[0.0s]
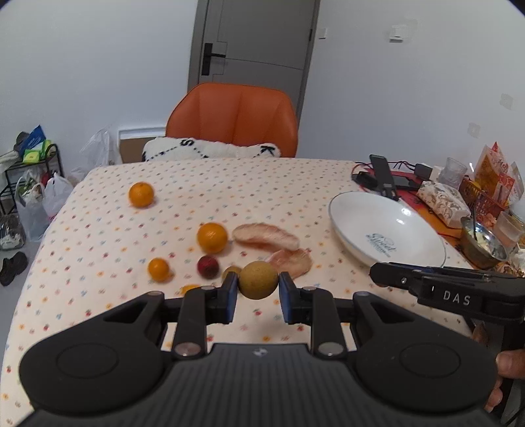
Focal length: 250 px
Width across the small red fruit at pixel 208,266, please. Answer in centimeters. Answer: 2.5
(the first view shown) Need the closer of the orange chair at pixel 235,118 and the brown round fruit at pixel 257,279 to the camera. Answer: brown round fruit
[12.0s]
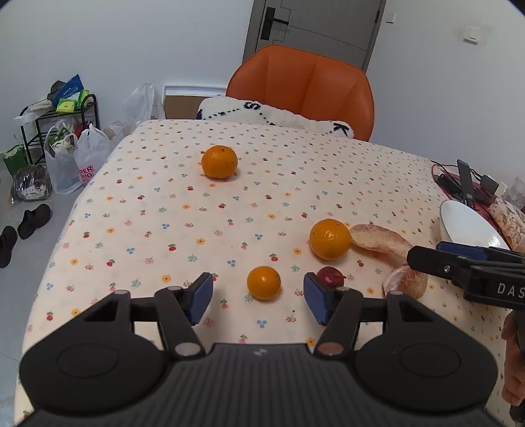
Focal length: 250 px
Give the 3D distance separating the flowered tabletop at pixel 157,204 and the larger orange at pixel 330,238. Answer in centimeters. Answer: 17.3
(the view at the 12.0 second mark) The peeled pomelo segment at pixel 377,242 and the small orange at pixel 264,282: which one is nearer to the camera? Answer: small orange
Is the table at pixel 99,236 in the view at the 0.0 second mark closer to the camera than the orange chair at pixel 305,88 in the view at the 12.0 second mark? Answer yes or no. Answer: Yes
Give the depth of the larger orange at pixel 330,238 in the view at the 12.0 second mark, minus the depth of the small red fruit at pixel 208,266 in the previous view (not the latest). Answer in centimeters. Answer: -5.3
